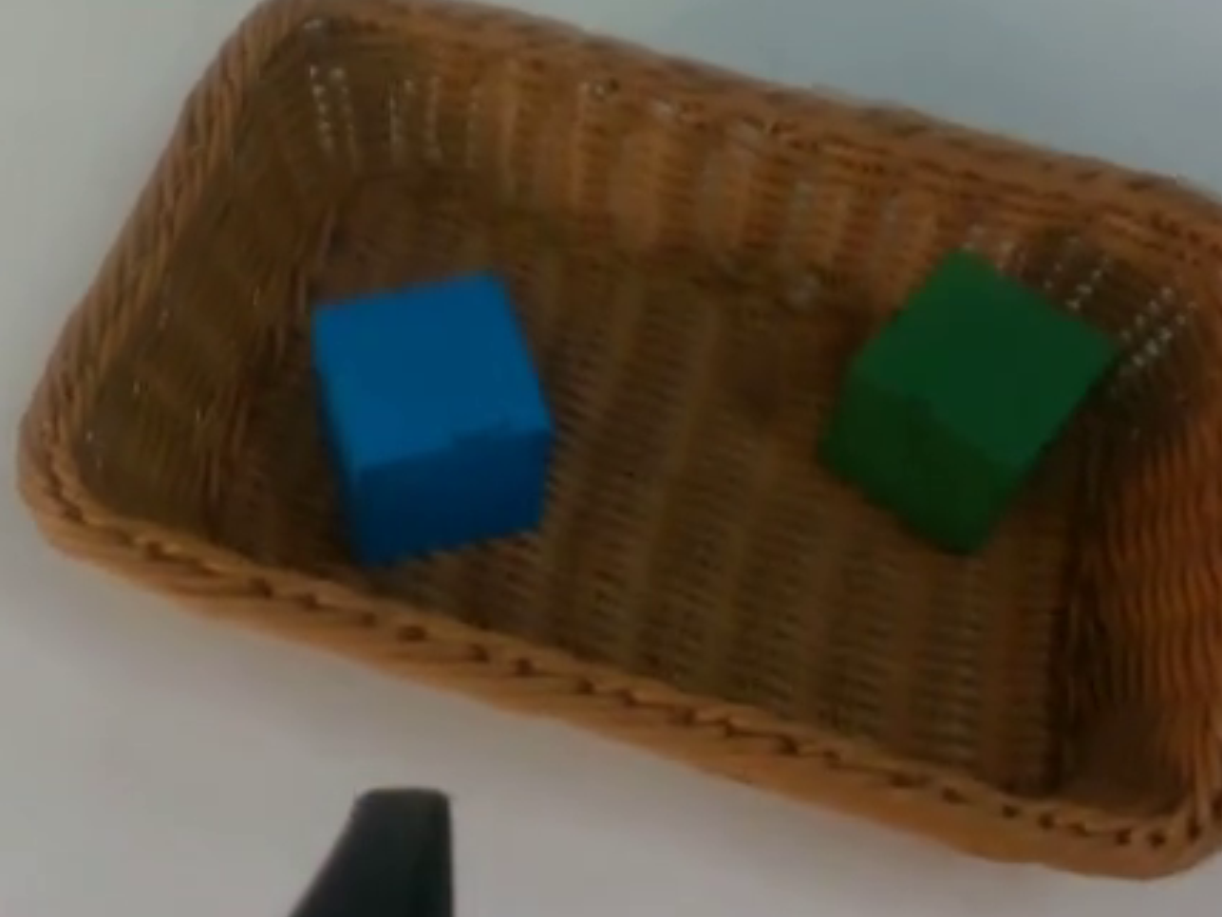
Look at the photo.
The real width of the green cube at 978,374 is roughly 0.050 metres.
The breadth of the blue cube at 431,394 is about 0.053 metres.
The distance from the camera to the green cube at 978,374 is 0.438 metres.
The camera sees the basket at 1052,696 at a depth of 0.452 metres.
